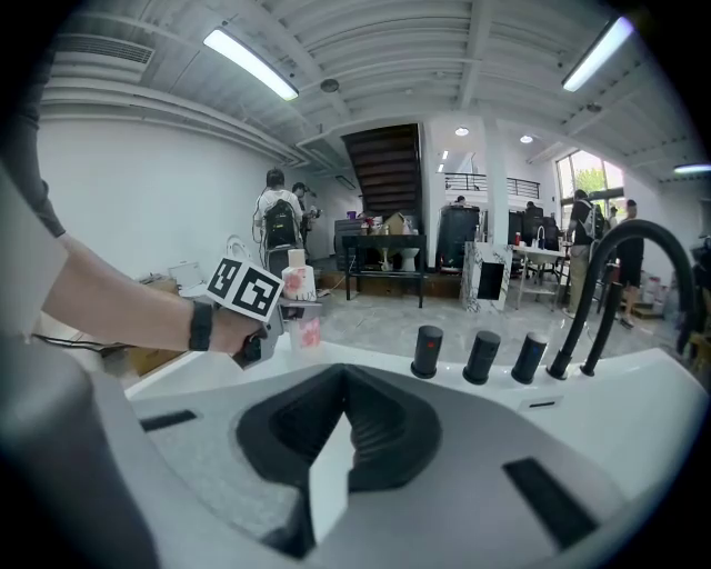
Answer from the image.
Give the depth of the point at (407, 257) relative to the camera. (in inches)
Estimated at 98.2 in.
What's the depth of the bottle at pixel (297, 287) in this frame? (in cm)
Maybe 31.2 cm.
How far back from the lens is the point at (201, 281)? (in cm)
About 166.9 cm from the camera.
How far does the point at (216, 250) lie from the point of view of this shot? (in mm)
Maybe 1967 mm.
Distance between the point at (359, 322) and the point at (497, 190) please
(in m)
Roughly 2.463 m.
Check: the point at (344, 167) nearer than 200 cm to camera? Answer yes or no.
no
